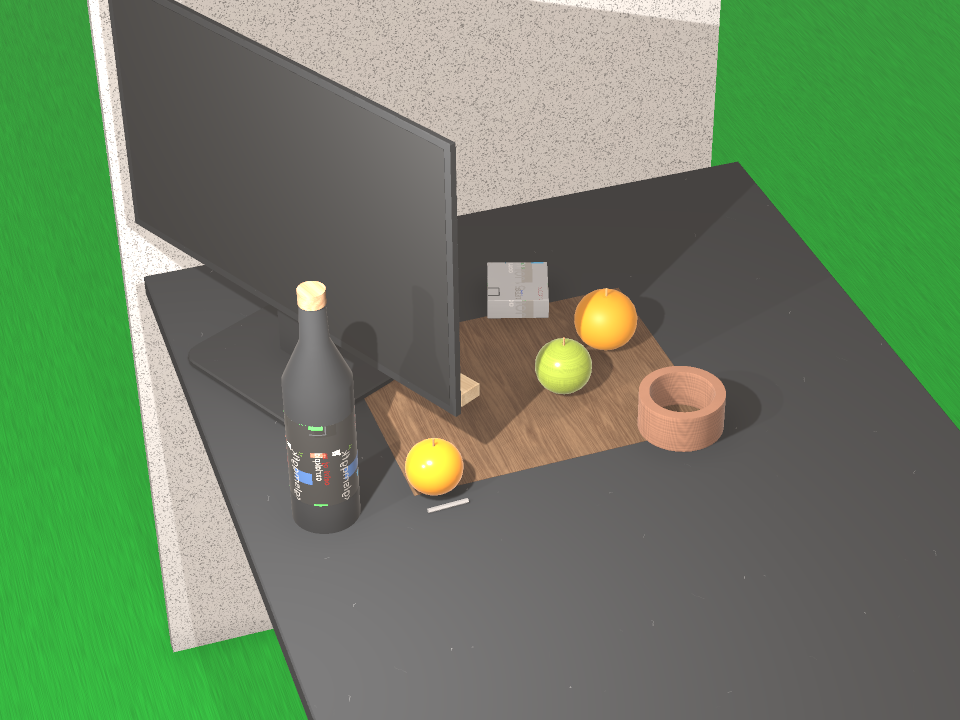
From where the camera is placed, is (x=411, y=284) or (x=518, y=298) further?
(x=518, y=298)

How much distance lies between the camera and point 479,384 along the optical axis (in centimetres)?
262.0

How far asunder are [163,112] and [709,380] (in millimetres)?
716

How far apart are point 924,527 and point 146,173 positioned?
40.35 inches

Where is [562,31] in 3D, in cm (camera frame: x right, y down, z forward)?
(11.0, -43.8, 296.5)

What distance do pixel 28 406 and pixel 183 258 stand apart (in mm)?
999

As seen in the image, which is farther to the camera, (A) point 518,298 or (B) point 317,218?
(A) point 518,298

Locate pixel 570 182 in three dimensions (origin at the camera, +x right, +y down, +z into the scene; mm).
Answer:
(127, -249, 3113)

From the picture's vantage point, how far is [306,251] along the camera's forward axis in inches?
99.89

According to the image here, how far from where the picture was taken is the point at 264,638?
339.9 cm

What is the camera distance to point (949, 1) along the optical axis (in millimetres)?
5029

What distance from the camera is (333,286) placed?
99.57 inches

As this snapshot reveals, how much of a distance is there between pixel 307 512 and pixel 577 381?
14.87 inches

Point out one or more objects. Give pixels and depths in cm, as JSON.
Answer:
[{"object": "bottle", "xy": [320, 423], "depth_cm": 234.4}, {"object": "monitor", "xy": [291, 204], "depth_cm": 251.6}]

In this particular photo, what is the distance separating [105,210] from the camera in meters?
4.37

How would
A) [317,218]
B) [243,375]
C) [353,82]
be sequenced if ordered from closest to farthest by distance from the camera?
[317,218], [243,375], [353,82]

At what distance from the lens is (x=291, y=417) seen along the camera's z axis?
2354 mm

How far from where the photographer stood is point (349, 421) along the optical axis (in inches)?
93.18
